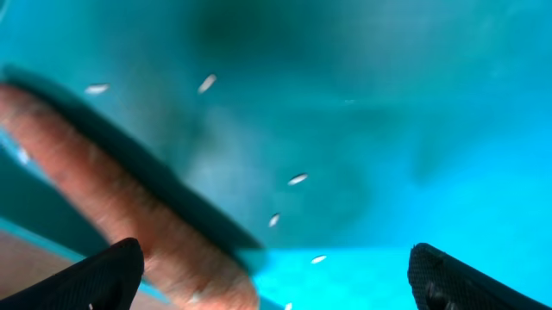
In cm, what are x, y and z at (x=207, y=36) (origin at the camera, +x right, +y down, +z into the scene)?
(-2.2, -3.7, 8.7)

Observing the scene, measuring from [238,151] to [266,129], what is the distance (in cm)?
1.4

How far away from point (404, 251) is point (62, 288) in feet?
0.444

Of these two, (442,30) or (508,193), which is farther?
(508,193)

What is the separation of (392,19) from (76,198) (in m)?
0.121

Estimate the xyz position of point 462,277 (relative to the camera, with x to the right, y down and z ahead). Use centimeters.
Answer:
(4.7, 3.1, 7.0)

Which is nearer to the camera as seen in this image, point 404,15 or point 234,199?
point 404,15

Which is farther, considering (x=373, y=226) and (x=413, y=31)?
(x=373, y=226)

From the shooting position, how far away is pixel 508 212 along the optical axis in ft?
0.417

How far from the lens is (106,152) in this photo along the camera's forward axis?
10.4cm

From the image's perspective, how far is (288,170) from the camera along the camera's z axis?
0.112 meters

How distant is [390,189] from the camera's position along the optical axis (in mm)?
118

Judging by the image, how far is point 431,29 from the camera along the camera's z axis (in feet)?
0.289

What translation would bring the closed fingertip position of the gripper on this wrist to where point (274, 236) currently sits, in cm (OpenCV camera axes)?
(0.0, 0.3, 3.4)

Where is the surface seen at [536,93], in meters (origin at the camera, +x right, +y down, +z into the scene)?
(0.093, -0.022, 0.099)

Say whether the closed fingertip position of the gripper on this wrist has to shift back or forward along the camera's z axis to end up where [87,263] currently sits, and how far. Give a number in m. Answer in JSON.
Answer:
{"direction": "back", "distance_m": 0.023}

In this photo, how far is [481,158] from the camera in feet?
0.368

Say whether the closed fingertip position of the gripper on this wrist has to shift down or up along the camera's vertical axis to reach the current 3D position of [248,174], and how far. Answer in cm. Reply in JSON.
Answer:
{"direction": "up", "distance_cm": 2.6}

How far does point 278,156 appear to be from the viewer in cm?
10.8

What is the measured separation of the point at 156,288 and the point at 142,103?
71 millimetres

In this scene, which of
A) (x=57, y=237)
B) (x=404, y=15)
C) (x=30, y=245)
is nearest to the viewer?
(x=404, y=15)

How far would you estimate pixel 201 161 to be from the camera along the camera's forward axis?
0.108 metres

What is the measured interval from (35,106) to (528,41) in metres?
0.163

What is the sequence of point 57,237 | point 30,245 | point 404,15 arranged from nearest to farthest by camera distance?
point 404,15
point 57,237
point 30,245

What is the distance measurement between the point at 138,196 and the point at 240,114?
0.162 ft

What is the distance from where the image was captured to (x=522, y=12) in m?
0.086

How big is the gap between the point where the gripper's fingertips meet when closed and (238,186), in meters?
0.032
